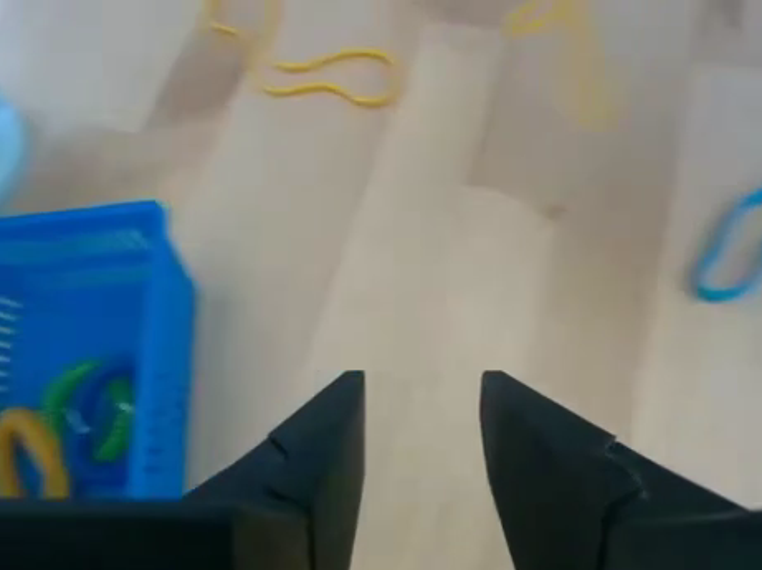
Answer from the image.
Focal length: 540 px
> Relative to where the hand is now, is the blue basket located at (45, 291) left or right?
Left.
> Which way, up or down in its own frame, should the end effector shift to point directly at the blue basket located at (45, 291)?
Down.
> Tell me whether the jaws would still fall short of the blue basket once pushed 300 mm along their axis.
No.
